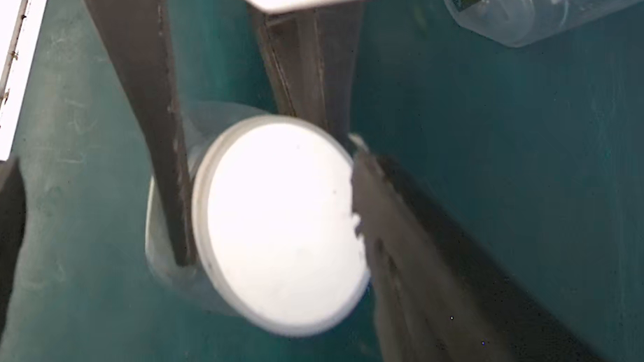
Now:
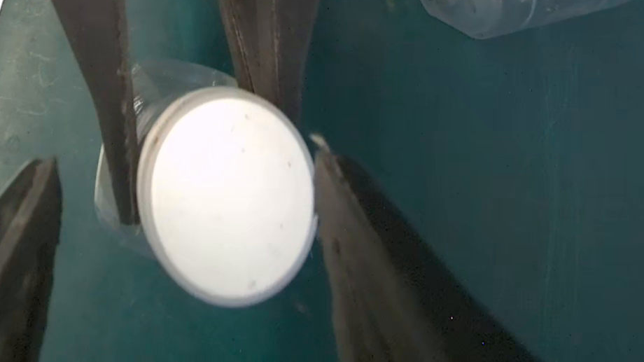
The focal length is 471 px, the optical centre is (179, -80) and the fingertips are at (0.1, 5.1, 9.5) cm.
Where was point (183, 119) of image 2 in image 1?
[229, 150]
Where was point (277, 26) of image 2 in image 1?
[321, 56]
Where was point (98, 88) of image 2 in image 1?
[150, 127]
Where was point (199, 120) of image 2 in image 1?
[247, 149]
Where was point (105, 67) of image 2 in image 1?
[156, 105]
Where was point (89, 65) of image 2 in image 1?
[139, 104]
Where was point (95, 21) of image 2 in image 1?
[144, 59]
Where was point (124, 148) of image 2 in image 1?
[177, 186]
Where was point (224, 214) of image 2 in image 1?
[278, 240]
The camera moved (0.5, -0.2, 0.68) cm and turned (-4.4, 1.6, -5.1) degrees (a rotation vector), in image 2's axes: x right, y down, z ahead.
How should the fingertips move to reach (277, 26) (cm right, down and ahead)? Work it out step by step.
Same point in image 1: (321, 56)
Lens distortion: small, but non-square pixels can throw off triangulation
Depth by eye: about 13.3 cm
Right of the camera: about 2.8 cm
Down from the camera: about 2.8 cm
From the fingertips = (right, down, depth) - fingertips = (2.8, 2.8, 13.3) - (0.1, 5.1, 9.5) = (2.7, -2.3, 3.8) cm
Would the fingertips close on that exact spot? no
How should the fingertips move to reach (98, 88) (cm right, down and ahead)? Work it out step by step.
Same point in image 1: (150, 127)
Lens distortion: small, but non-square pixels can throw off triangulation
Depth by eye: about 12.5 cm
Right of the camera: about -2.2 cm
Down from the camera: about 4.2 cm
From the fingertips = (right, down, depth) - fingertips = (-2.2, 4.2, 12.5) - (0.1, 5.1, 9.5) = (-2.3, -0.9, 3.0) cm
Would the fingertips close on that exact spot? no
